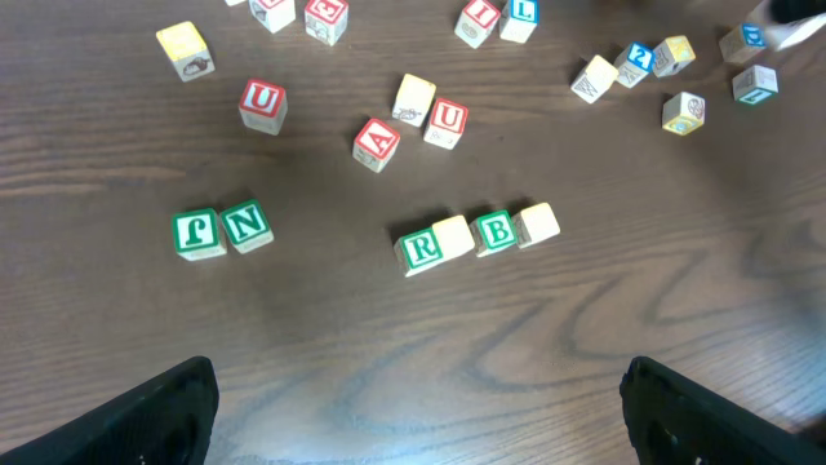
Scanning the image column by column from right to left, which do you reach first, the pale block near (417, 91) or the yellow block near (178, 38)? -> The pale block.
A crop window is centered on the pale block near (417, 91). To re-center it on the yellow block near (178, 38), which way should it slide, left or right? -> Left.
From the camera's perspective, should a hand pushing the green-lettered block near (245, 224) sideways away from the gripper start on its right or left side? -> Right.
